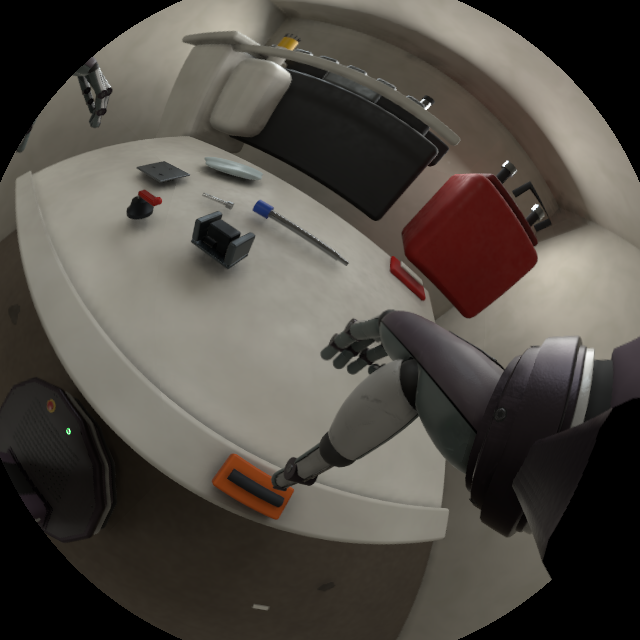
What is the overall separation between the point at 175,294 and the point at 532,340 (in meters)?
2.364

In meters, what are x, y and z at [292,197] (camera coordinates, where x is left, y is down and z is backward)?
(0.125, -0.555, -0.835)

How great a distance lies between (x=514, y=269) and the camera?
0.896 m

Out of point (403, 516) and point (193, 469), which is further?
point (403, 516)

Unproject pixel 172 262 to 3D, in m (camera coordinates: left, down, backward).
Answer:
(0.294, -0.114, -0.336)

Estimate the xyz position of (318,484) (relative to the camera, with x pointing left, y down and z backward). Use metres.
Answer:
(0.002, 0.239, -0.240)

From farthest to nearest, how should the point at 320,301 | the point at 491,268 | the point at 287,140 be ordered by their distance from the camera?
the point at 287,140, the point at 491,268, the point at 320,301

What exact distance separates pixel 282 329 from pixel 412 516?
0.470 m

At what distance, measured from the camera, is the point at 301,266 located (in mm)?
549

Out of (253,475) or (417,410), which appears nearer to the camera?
(417,410)

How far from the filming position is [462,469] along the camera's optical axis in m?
0.046

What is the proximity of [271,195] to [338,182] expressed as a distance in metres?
0.712

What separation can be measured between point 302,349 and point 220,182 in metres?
0.702

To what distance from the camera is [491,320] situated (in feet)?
5.982

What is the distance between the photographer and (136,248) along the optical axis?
0.298 metres

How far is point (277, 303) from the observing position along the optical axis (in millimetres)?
428

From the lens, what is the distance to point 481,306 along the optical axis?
113.5 cm

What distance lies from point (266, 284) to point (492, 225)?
1.247 metres

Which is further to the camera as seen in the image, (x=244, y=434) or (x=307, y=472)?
(x=244, y=434)

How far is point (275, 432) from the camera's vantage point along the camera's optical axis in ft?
0.907

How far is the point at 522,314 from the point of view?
56.10 inches

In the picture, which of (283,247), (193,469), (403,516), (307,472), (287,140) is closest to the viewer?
(307,472)

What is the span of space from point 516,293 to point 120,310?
288.3 centimetres
